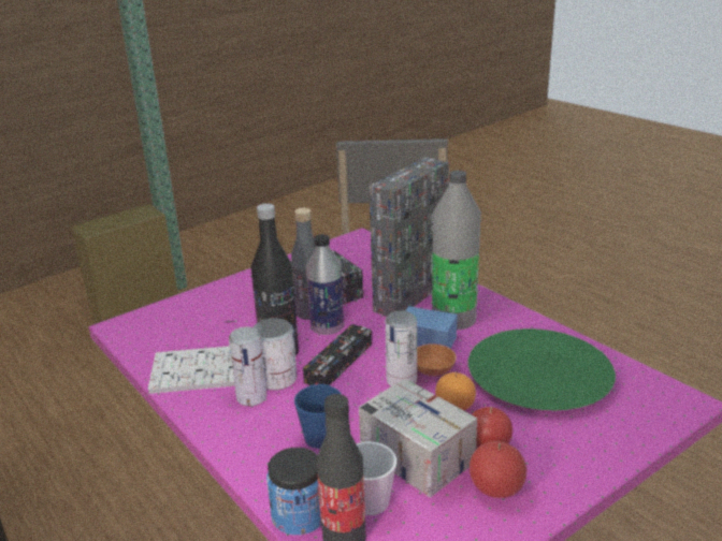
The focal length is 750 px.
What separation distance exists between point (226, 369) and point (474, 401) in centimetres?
45.0

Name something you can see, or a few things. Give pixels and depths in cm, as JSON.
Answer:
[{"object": "plate", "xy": [542, 369], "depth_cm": 136.5}, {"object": "can", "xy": [401, 347], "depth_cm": 128.4}, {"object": "bowl", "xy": [435, 360], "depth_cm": 139.7}, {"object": "bottle", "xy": [456, 252], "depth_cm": 141.8}]

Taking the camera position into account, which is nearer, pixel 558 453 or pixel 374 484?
pixel 374 484

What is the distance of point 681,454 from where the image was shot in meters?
2.545

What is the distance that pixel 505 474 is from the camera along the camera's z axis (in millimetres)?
1055

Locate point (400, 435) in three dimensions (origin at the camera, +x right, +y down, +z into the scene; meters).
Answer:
(0.056, 0.239, 1.097)

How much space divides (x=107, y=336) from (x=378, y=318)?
555mm

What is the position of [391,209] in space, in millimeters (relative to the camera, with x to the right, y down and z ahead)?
(57, -114, 1427)

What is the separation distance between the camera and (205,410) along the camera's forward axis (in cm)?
128.9

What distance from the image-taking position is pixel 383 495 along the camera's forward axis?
3.454 feet

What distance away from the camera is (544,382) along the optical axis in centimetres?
133.1

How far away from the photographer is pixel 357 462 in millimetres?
955

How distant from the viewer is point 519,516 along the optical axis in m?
1.063

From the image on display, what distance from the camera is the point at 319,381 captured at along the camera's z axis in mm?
1326

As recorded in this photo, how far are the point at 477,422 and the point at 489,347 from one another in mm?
277

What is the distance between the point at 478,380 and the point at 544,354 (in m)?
0.164

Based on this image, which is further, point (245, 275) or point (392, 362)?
point (245, 275)

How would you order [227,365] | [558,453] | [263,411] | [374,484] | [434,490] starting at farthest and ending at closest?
[227,365] > [263,411] > [558,453] > [434,490] > [374,484]
